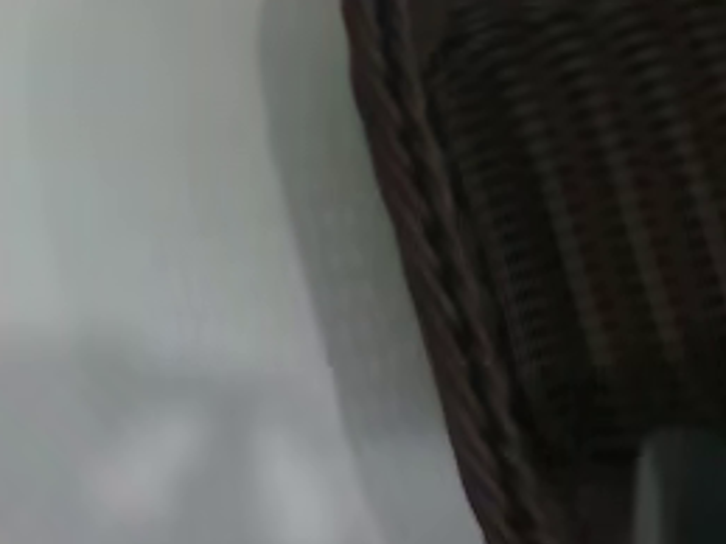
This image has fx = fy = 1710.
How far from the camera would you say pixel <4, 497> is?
approx. 47.3 cm

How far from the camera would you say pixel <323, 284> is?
approx. 49.4 cm

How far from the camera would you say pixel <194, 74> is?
approx. 49.3 cm

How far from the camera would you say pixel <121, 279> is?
approx. 48.4 cm

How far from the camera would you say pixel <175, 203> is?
approx. 48.9 cm

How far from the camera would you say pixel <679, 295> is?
approx. 49.7 cm

